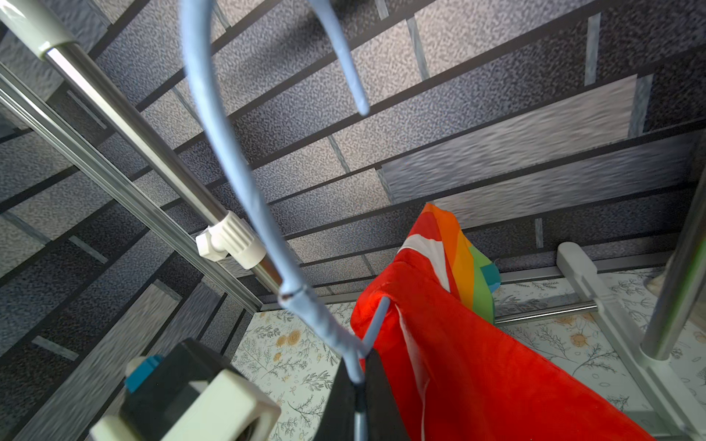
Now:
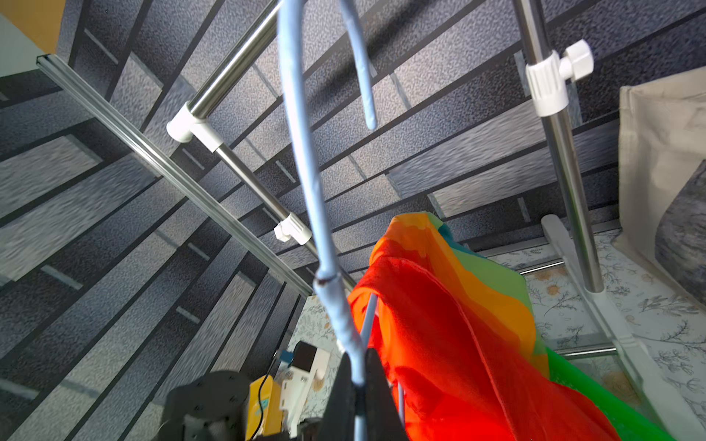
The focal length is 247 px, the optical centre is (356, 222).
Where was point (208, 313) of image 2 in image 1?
[96, 342]
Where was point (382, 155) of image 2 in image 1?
[377, 142]
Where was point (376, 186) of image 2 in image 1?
[361, 183]
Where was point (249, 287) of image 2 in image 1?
[170, 301]
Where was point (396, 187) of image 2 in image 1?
[387, 188]
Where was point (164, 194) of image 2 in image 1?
[32, 157]
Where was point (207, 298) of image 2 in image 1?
[97, 320]
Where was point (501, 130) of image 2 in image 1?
[539, 129]
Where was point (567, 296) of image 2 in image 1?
[599, 350]
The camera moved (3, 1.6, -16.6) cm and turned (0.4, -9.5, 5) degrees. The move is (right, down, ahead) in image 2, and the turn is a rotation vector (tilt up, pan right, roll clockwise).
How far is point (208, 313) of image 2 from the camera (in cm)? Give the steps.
Match in image 1: (96, 342)
Lens distortion: small, but non-square pixels can throw off triangulation
Estimated depth ≈ 73.4 cm
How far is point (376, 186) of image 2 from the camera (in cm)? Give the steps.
Match in image 1: (361, 183)
Lens distortion: small
Without the rotation = (361, 183) rotated by (-0.4, 9.5, -5) degrees = (399, 182)
Parallax in x = 399 − 376 = 23 px
Pixels from centre = 399 − 356 = 43 px
Depth = (focal length × move right − pixels from centre × move ahead) ÷ parallax = (247 × 3 − 43 × (-16.6)) ÷ 23 = (741 − (-713.8)) ÷ 23 = 1454.8 ÷ 23 = 63.3 cm
